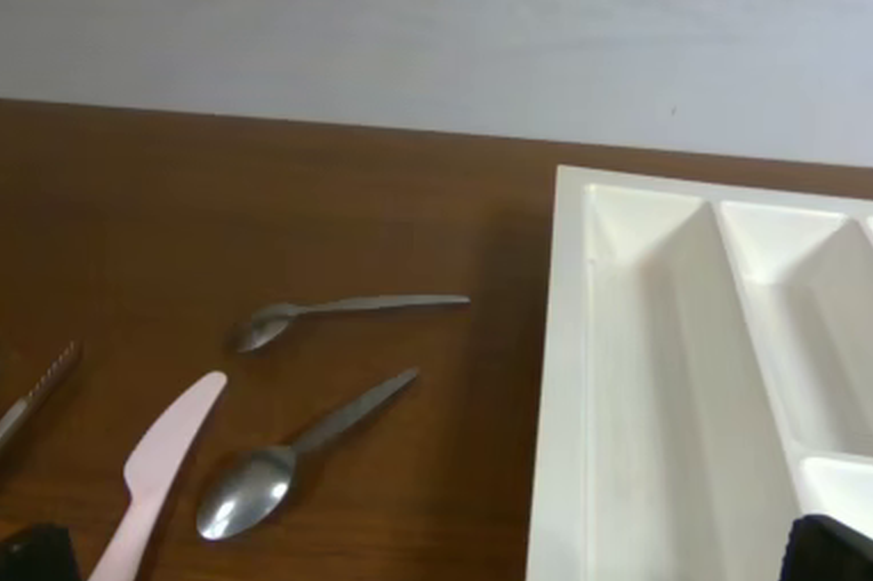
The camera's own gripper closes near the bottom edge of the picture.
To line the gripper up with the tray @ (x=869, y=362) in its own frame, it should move 22 cm to the right and 12 cm down.
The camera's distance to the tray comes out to 38 cm.
